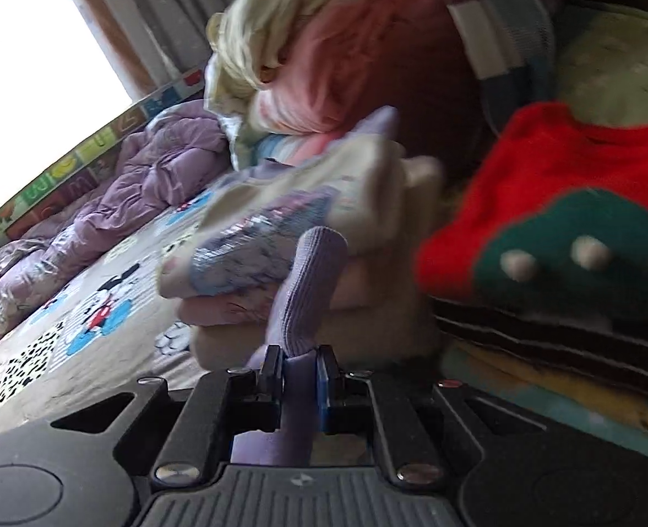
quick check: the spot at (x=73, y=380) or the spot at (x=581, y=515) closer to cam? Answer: spot at (x=581, y=515)
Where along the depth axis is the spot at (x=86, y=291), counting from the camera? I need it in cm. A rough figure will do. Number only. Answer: 102
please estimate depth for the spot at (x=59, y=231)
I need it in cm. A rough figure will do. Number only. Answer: 144
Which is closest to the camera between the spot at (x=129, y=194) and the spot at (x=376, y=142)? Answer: spot at (x=376, y=142)
